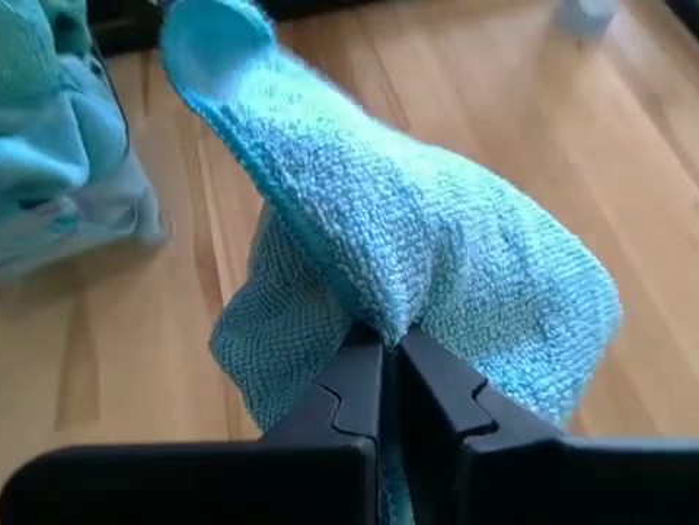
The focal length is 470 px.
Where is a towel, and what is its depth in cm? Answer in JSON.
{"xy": [405, 242], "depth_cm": 10.6}
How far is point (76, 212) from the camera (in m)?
0.286
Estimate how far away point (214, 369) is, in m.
0.333
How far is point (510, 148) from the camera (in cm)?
41.1
